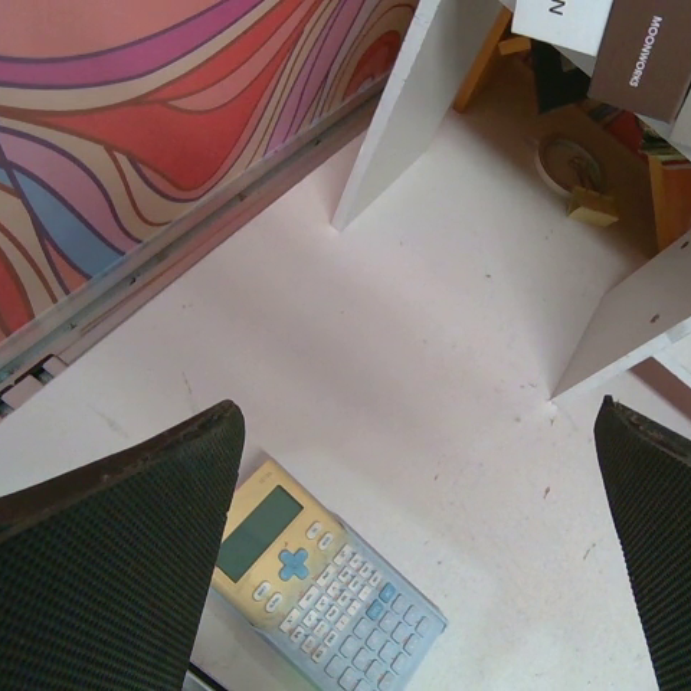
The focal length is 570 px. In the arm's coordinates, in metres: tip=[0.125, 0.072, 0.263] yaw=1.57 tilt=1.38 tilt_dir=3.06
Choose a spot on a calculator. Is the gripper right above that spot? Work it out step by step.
Calculator: pixel (314, 589)
Going straight down, the gripper lands at: (270, 542)
Gap right in the image ≈ 0.030 m
Gap up in the image ≈ -0.026 m
Image right, in the arm's axes = (cos(yaw), sin(yaw)) = (cos(1.57), sin(1.57)) = (0.001, 1.000)
Image up, in the arm's axes = (-sin(yaw), cos(yaw)) = (-1.000, 0.001)
Move = gap right × image right + gap up × image up = 0.030 × (0.001, 1.000) + (-0.026) × (-1.000, 0.001) = (0.026, 0.030) m
Goal = tip + move = (0.125, 0.072) + (0.026, 0.030) = (0.151, 0.102) m
Distance to move = √(0.026² + 0.030²) = 0.040 m
Lined up (within 0.02 m)? 0.040 ≥ 0.02, so no
